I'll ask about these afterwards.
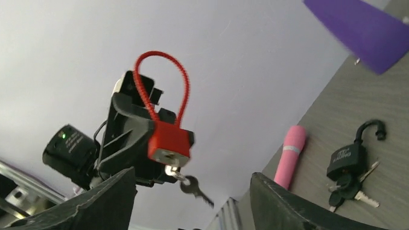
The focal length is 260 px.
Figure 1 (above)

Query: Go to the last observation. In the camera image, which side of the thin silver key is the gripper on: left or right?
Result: Left
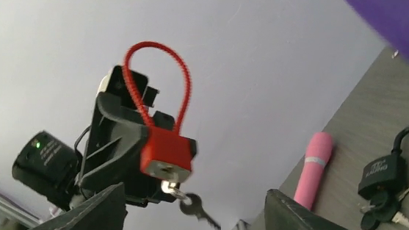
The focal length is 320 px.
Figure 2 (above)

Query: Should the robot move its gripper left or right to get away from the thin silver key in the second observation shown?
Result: Left
